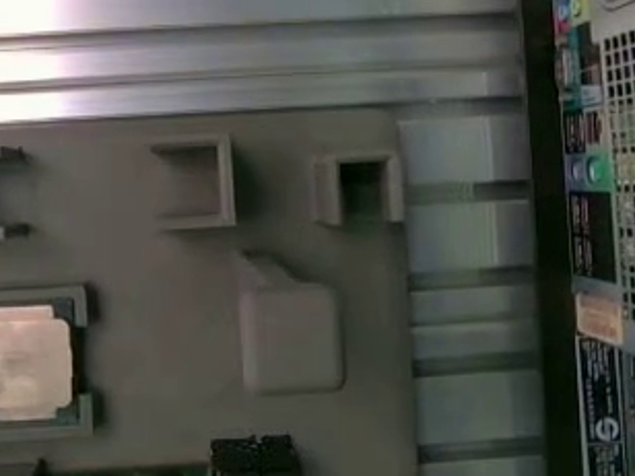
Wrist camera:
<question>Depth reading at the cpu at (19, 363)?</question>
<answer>34.5 cm</answer>
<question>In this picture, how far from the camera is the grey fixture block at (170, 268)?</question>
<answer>36.8 cm</answer>
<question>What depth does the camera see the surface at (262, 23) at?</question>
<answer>37.3 cm</answer>
